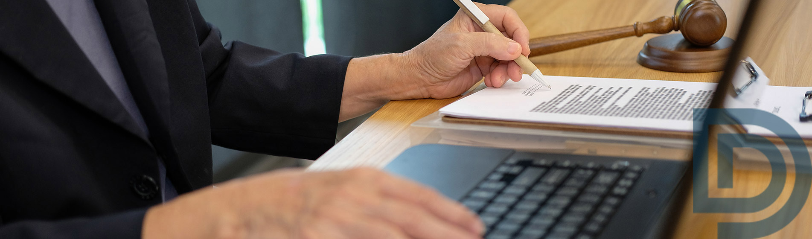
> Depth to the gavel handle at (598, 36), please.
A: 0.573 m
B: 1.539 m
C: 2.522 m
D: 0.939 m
D
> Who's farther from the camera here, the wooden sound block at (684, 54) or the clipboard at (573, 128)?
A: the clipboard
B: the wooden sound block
B
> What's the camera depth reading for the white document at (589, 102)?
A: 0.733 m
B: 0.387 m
A
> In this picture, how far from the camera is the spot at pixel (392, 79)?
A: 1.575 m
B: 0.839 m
B
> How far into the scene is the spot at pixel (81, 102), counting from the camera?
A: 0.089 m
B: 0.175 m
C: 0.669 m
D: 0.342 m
C
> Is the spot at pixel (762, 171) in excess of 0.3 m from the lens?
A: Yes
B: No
A
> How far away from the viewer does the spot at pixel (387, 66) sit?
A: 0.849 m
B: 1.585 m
A
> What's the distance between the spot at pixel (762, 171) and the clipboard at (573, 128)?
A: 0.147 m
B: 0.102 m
A
